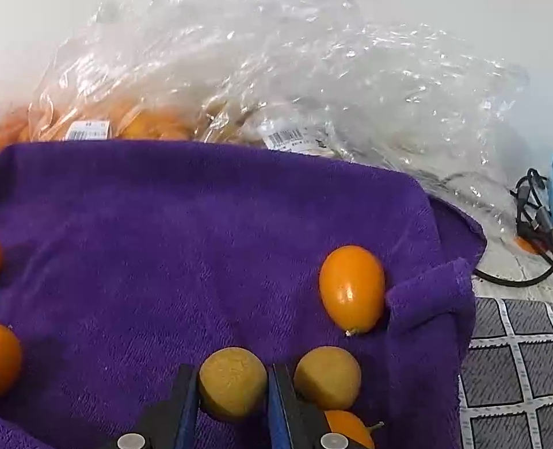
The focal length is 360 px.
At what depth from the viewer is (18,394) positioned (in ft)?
0.371

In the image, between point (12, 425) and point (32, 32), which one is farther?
point (32, 32)

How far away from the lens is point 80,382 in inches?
4.89

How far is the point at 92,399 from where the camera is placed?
119mm

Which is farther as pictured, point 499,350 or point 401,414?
point 499,350

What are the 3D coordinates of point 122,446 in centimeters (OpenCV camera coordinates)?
(-3.4, 5.0, 6.3)

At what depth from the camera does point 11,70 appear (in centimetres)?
32.0

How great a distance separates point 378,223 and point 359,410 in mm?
114

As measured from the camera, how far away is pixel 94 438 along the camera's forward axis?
0.106 metres

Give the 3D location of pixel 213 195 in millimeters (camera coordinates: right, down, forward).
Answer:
(-41, -19, 231)

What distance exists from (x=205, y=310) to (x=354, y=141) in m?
0.167

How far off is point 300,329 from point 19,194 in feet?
0.802

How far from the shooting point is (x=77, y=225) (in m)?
0.208

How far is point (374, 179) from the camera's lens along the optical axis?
0.213m

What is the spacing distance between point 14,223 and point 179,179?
129 millimetres

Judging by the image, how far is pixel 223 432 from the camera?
0.115m

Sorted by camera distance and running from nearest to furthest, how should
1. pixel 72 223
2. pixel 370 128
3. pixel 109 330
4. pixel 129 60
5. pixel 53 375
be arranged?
1. pixel 53 375
2. pixel 109 330
3. pixel 72 223
4. pixel 370 128
5. pixel 129 60
